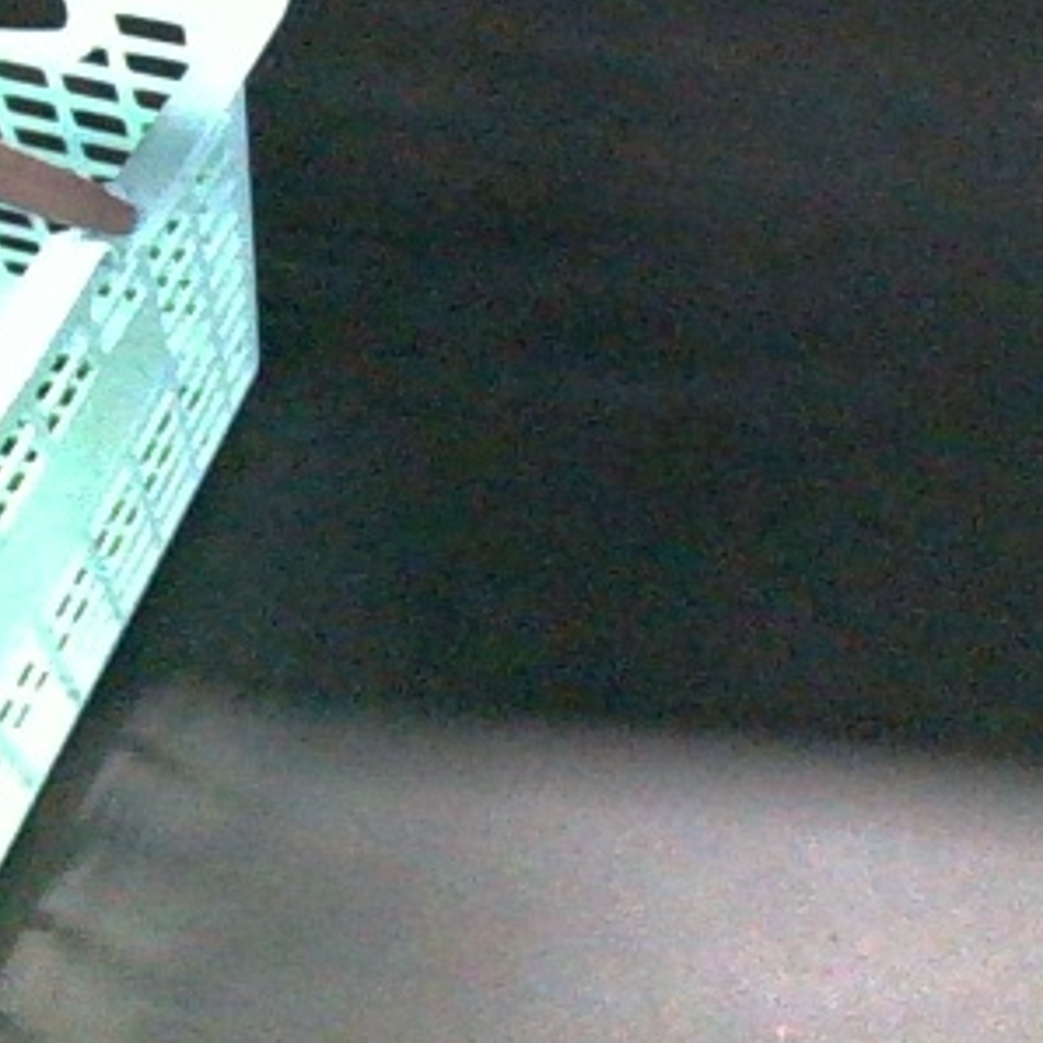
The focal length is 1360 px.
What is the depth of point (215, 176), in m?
0.459
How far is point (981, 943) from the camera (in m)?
0.441
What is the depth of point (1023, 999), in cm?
43.2
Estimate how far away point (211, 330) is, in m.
0.489
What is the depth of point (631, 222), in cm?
66.7
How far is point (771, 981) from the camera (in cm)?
43.3
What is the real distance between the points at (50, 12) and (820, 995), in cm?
41.9
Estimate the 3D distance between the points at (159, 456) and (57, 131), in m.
0.136
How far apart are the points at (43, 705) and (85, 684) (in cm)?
2.9
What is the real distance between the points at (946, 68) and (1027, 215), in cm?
10.9
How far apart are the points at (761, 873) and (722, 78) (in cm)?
43.4
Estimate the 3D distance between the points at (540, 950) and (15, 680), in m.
0.184
